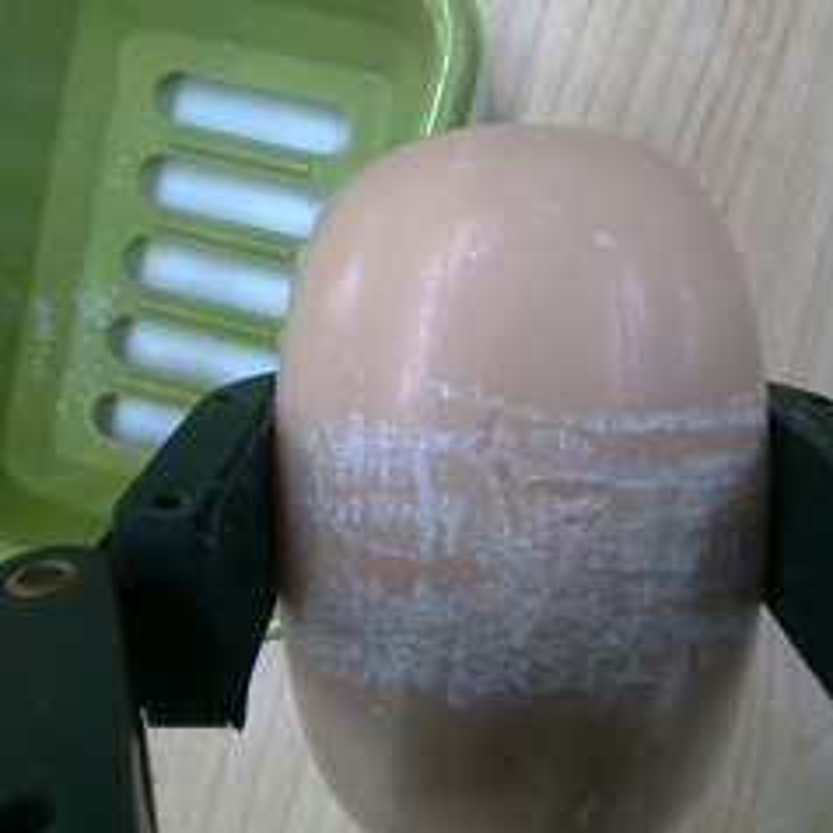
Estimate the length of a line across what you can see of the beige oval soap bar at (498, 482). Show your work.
Real span ≈ 4.8 cm
Endpoints: (281, 482), (764, 482)
Apparent span = 764 - 281 = 483 px
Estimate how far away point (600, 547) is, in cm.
6.7
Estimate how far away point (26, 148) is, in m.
0.145
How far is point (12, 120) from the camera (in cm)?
14.1
